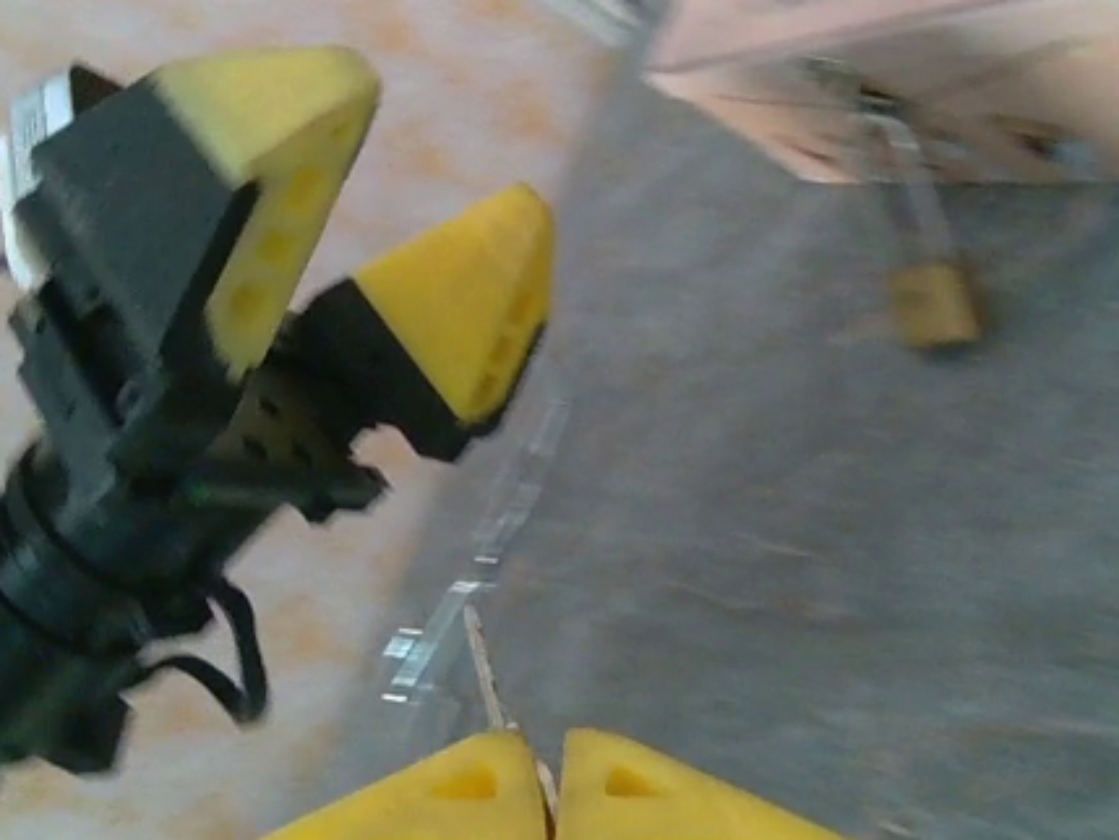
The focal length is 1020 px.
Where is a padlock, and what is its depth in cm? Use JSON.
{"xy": [940, 311], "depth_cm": 30.4}
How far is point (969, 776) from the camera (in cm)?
24.9
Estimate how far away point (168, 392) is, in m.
0.19
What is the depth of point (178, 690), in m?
0.68
